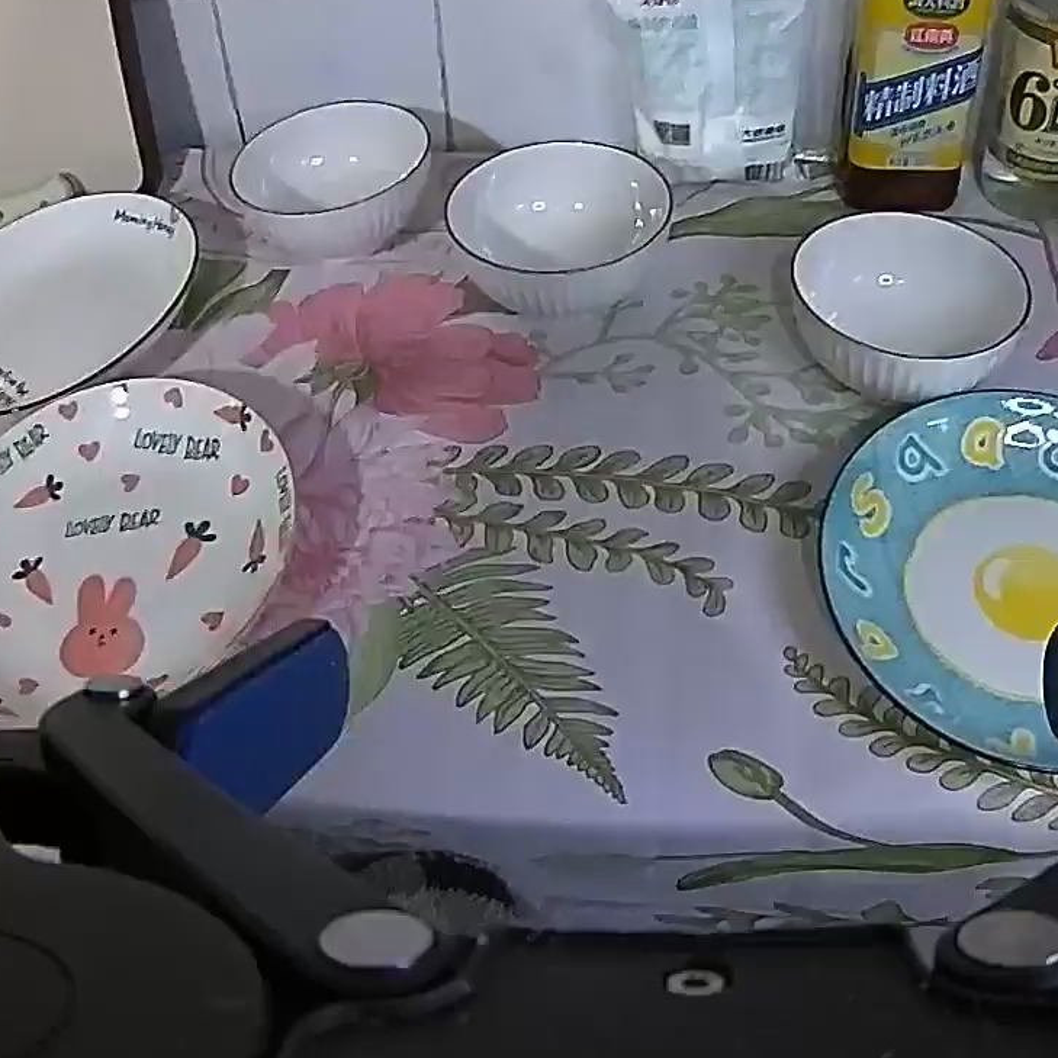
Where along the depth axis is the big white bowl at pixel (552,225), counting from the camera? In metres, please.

0.602 metres

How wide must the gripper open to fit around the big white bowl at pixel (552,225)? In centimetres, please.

11.7 centimetres

